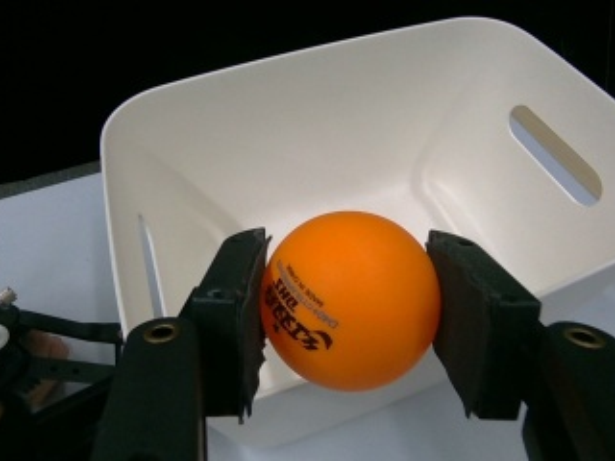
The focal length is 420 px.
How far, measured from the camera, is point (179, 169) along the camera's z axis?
273mm

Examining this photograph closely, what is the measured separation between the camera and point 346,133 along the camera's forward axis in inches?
12.16

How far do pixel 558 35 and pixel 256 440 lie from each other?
4.472ft

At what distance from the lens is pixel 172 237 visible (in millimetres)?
268

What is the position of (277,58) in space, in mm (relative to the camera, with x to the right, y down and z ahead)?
(-17, -101, 245)

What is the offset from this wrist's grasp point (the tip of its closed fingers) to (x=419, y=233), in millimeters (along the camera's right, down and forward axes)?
(85, -4, 233)

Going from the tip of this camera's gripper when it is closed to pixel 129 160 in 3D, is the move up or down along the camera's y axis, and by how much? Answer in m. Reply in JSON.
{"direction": "up", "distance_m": 0.046}

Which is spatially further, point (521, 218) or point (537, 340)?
point (521, 218)

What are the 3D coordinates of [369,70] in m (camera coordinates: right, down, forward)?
(0.041, -0.106, 0.275)

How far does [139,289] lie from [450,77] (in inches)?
9.90

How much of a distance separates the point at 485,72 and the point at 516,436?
0.242 m

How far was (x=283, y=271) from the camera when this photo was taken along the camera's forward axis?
2.96 inches

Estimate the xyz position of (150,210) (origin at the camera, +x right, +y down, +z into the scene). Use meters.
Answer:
(-0.093, -0.012, 0.247)

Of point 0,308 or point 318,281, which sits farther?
point 0,308

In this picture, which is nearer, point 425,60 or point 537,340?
point 537,340

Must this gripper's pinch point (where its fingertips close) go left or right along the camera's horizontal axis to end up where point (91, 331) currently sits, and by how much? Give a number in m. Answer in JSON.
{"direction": "left", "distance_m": 0.117}

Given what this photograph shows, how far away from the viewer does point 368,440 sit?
10.38 inches

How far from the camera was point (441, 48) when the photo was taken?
0.280 m

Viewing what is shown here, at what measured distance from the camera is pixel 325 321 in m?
0.071

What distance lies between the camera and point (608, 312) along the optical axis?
30.9cm

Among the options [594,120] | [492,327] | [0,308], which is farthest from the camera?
[594,120]

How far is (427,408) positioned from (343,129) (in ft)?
0.657

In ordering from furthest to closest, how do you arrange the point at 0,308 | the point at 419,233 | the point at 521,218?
the point at 419,233 > the point at 521,218 > the point at 0,308

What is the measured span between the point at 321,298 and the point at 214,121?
0.213 meters

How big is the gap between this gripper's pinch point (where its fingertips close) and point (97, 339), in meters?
0.159

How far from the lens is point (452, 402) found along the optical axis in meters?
0.275

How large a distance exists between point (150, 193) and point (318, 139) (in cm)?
12.3
